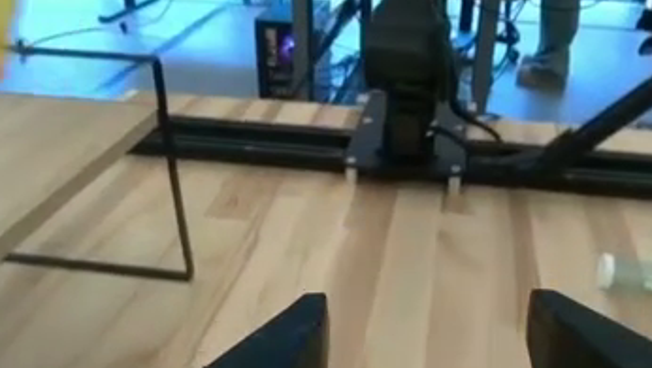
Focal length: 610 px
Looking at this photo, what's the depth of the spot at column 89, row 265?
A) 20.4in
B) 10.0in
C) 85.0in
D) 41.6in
A) 20.4in

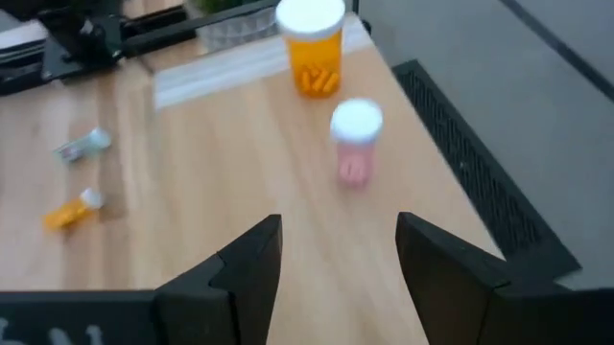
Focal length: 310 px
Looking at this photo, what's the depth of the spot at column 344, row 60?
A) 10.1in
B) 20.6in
A) 10.1in

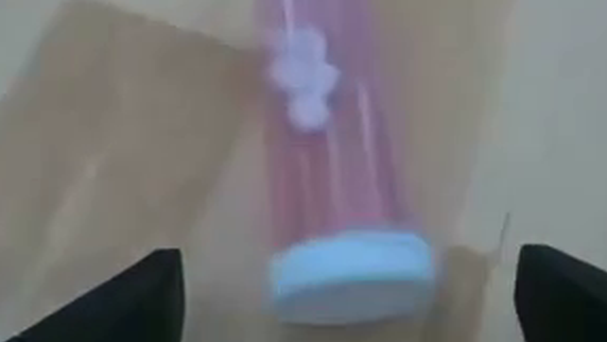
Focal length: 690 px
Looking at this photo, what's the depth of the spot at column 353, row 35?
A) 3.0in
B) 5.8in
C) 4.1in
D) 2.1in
B) 5.8in

